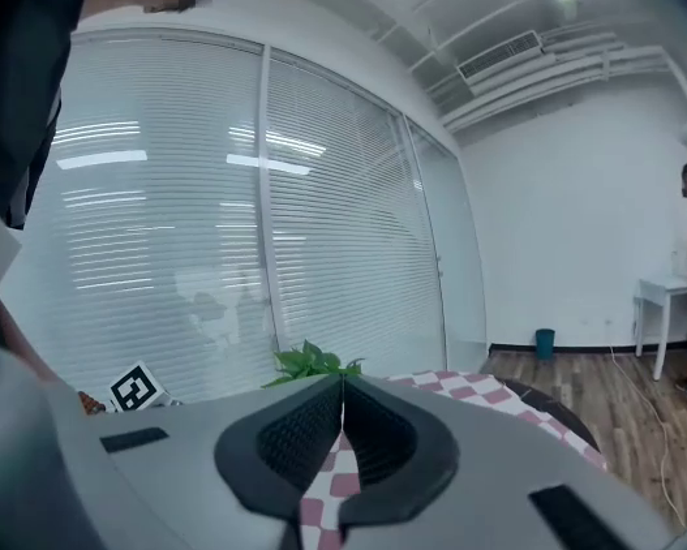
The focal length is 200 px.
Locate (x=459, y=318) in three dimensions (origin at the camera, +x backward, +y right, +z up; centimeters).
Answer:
(-142.9, 93.1, -34.8)

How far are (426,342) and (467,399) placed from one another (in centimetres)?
62.7

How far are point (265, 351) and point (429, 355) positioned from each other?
38.71 inches

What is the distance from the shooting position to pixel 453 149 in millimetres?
1886

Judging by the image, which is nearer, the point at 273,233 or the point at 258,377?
the point at 258,377

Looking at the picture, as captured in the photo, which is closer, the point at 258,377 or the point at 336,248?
the point at 258,377

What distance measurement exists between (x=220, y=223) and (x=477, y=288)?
2.16m

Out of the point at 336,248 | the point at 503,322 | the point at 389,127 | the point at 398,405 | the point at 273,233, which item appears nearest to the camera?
the point at 398,405

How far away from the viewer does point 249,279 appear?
57.2 centimetres

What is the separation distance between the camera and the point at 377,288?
0.89m

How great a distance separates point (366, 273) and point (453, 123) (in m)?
2.19

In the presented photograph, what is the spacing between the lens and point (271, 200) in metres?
0.64

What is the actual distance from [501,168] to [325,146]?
2.12m

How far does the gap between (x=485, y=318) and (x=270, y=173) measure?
7.858ft

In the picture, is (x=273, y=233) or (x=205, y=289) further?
(x=273, y=233)

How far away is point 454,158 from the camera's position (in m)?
1.93

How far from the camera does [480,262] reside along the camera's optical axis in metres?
1.95

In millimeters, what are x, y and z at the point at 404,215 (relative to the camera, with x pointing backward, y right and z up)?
(-1107, 358, 349)

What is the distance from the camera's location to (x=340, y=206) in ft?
2.70

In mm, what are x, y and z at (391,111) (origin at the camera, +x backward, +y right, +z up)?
(-1226, 359, 1235)

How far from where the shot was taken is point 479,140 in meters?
1.80

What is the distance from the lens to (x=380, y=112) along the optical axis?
1141 millimetres

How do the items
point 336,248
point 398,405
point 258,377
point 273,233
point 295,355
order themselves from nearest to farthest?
point 398,405 → point 295,355 → point 258,377 → point 273,233 → point 336,248
